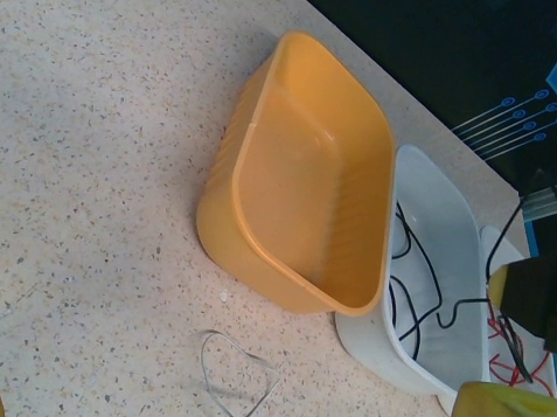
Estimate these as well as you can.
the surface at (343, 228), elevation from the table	0.8 inches
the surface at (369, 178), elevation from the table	1.7 inches
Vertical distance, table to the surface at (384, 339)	2.2 inches
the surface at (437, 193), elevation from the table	1.8 inches
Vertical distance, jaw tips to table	7.6 inches
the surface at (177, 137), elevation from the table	0.0 inches
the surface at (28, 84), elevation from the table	0.0 inches
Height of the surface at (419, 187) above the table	1.4 inches
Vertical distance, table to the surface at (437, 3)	4.0 inches
